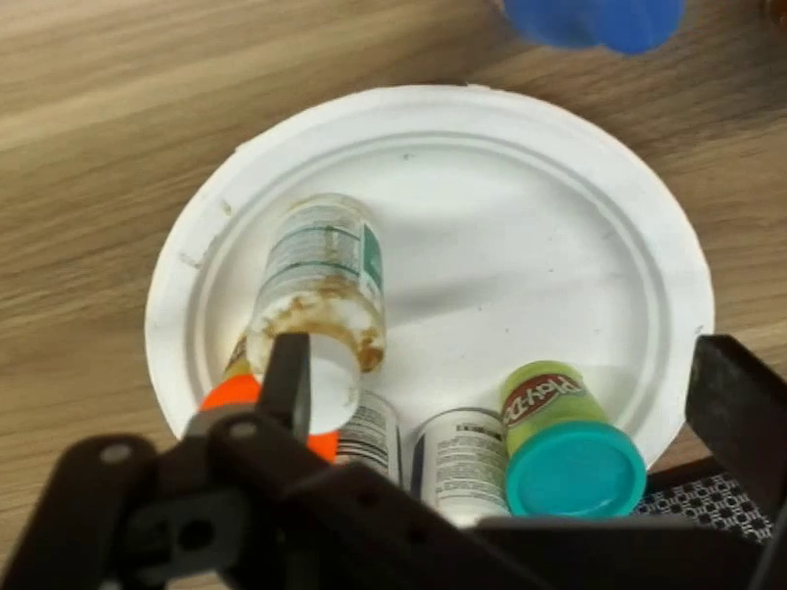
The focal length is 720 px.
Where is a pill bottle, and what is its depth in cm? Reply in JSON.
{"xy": [318, 298], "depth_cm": 20.3}
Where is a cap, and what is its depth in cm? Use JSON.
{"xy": [575, 468], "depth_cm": 26.2}
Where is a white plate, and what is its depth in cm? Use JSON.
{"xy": [544, 257], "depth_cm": 28.1}
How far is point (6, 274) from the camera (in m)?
0.287
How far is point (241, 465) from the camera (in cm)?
10.6
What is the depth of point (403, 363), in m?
0.305
